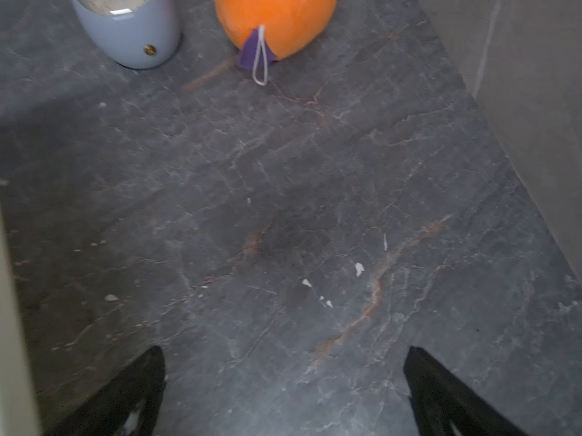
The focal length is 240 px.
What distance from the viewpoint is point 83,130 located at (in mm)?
243

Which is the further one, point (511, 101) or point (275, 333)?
point (511, 101)

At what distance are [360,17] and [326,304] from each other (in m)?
0.306

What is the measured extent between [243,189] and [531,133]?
313 mm

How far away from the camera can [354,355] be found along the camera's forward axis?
0.198 meters

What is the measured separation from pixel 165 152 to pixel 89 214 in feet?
0.273

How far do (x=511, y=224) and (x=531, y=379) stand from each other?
124mm

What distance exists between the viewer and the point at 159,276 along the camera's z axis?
209 millimetres

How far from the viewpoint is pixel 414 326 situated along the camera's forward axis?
206 mm

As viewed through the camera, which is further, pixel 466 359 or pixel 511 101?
pixel 511 101

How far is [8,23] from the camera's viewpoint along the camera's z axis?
0.901ft

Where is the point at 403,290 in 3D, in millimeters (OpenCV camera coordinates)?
(98, 59, 213)

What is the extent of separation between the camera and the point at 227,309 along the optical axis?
20.4 cm

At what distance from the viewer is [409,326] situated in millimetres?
205

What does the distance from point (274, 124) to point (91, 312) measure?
0.223 meters

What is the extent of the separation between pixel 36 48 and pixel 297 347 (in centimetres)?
39.5

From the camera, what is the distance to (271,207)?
227 mm

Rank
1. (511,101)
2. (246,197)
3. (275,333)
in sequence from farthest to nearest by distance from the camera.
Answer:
(511,101) > (246,197) > (275,333)

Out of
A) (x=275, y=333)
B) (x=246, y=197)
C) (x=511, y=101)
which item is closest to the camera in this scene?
(x=275, y=333)

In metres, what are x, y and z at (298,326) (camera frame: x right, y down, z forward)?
(0.006, 0.084, 0.202)

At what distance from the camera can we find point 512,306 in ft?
0.700

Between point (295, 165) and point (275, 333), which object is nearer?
point (275, 333)

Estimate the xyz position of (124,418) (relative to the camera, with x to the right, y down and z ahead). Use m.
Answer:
(-0.048, 0.054, 0.071)
